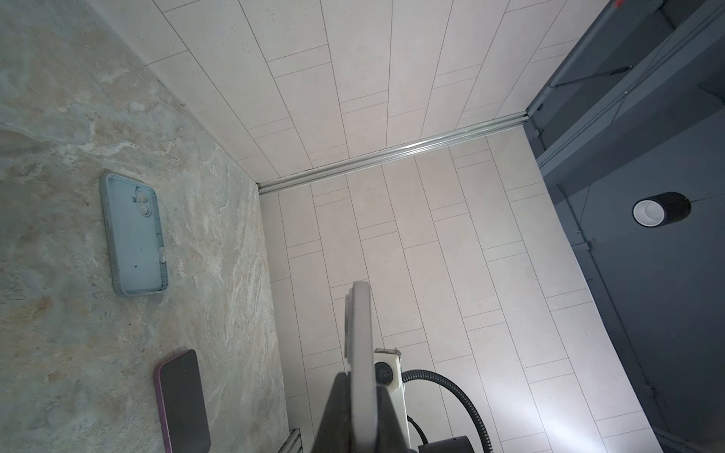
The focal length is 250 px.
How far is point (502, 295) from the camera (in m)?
0.764
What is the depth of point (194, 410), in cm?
36.8
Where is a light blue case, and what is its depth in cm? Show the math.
Position in the image: (129, 202)
Opposite edges: (126, 177), (142, 294)
Apparent size = √((142 - 126)² + (294 - 177)²) = 118 px
Actual size ≈ 15.2 cm
Distance from the camera = focal length × actual size / apparent size = 250 × 15.2 / 118 = 32.2 cm
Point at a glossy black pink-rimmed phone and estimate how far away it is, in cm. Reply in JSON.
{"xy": [179, 395], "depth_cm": 34.9}
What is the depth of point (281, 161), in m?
0.818
